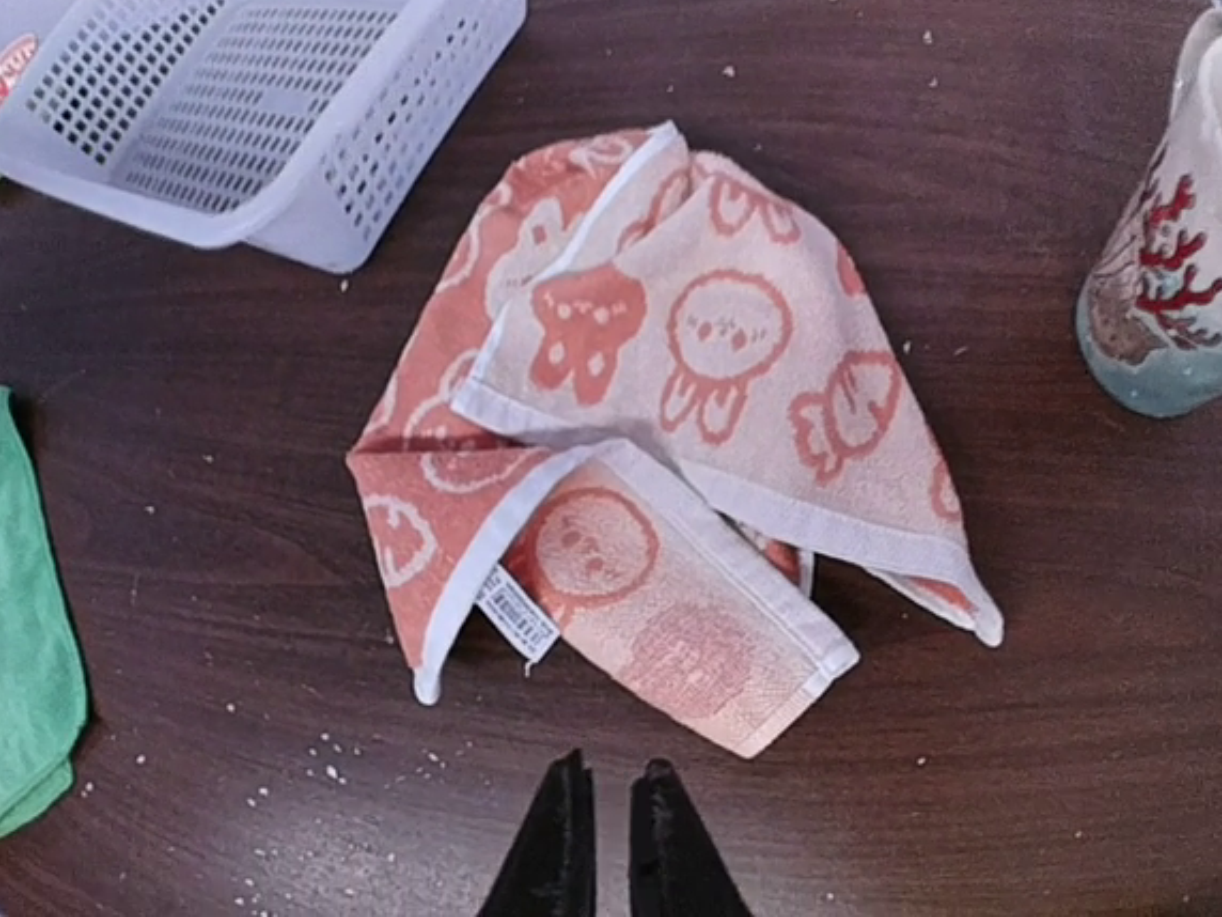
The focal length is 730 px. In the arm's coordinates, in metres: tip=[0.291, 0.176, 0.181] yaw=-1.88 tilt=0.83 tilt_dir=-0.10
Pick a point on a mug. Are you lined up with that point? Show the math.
Mug: pixel (1176, 302)
Spot straight below the gripper: (708, 725)
Offset right in the picture ≈ 0.168 m
Offset up in the picture ≈ 0.110 m
Picture right, in the arm's axes = (cos(yaw), sin(yaw)) = (cos(-1.88), sin(-1.88)) = (-0.304, -0.953)
Picture up, in the arm's axes = (-sin(yaw), cos(yaw)) = (0.953, -0.304)
Move = offset right × picture right + offset up × picture up = 0.168 × (-0.304, -0.953) + 0.110 × (0.953, -0.304) = (0.054, -0.194) m
Target = tip + move = (0.291, 0.176) + (0.054, -0.194) = (0.345, -0.018) m
Length of the move = √(0.054² + (-0.194)²) = 0.201 m
Lined up (within 0.02 m)? 0.201 ≥ 0.02, so no
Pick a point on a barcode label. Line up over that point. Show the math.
Barcode label: pixel (500, 597)
Spot straight below the gripper: (708, 725)
Offset right in the picture ≈ -0.068 m
Offset up in the picture ≈ 0.045 m
Picture right, in the arm's axes = (cos(yaw), sin(yaw)) = (cos(-1.88), sin(-1.88)) = (-0.304, -0.953)
Picture up, in the arm's axes = (-sin(yaw), cos(yaw)) = (0.953, -0.304)
Move = offset right × picture right + offset up × picture up = -0.068 × (-0.304, -0.953) + 0.045 × (0.953, -0.304) = (0.064, 0.051) m
Target = tip + move = (0.291, 0.176) + (0.064, 0.051) = (0.355, 0.227) m
Length of the move = √(0.064² + 0.051²) = 0.082 m
Lined up before moving (within 0.02 m)? 0.082 ≥ 0.02, so no
